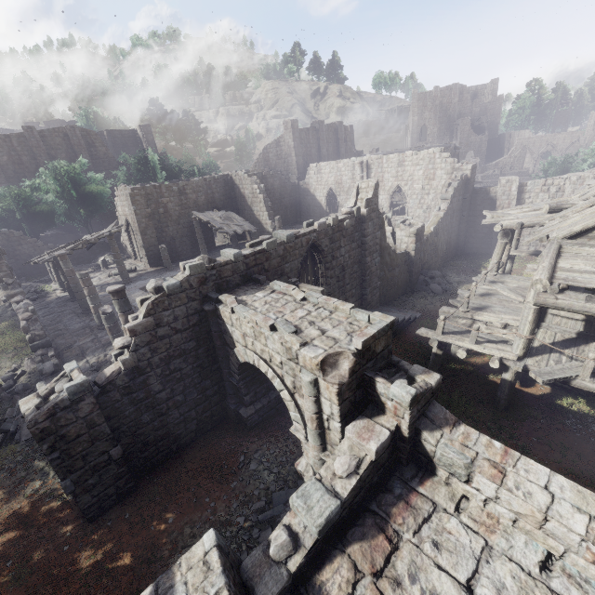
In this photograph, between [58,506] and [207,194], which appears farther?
[207,194]

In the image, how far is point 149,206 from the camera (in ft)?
85.2

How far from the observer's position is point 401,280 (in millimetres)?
19688

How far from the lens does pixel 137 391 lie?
344 inches

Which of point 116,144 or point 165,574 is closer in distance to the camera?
point 165,574

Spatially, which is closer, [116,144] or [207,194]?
[207,194]

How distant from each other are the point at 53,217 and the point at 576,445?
4362 centimetres

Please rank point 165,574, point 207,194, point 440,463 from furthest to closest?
point 207,194
point 440,463
point 165,574

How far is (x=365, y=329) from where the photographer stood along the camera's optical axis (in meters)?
6.59

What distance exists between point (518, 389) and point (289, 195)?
3196cm

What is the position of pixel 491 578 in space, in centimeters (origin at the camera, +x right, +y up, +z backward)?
(315, -457, -484)

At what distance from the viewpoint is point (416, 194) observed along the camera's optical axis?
27.8 metres

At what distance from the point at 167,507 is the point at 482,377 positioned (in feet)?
39.5

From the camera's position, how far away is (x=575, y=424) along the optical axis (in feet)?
31.2

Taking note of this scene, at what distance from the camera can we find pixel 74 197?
1320 inches

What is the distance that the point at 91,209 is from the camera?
112ft

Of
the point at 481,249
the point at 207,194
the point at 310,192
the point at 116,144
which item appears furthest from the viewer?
the point at 116,144

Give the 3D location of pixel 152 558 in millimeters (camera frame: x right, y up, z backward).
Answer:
(-3557, -6417, -7320)

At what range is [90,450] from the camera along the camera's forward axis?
25.6 ft

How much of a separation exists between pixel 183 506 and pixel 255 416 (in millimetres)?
3304

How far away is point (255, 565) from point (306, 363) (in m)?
3.61

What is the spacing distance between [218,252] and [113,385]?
22739mm

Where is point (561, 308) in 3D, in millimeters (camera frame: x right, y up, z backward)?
(7495, -303, -8430)
